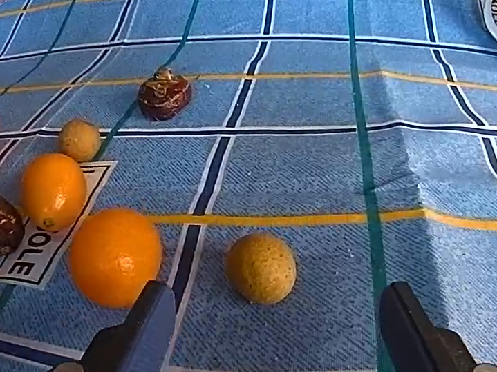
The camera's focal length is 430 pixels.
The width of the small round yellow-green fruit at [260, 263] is 2.6 cm.
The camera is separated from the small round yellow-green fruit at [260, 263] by 14.7 cm.
